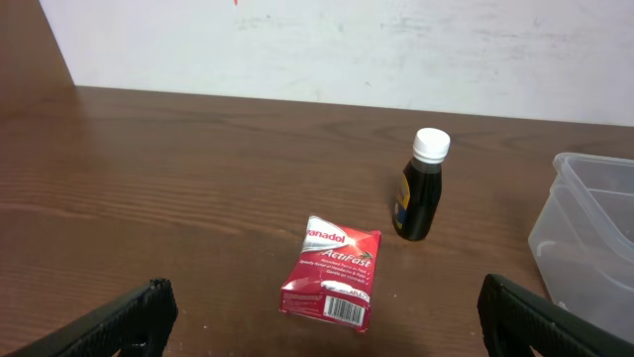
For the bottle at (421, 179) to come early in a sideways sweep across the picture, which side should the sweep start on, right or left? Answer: right
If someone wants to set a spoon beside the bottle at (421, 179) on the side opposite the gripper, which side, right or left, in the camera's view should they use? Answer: right
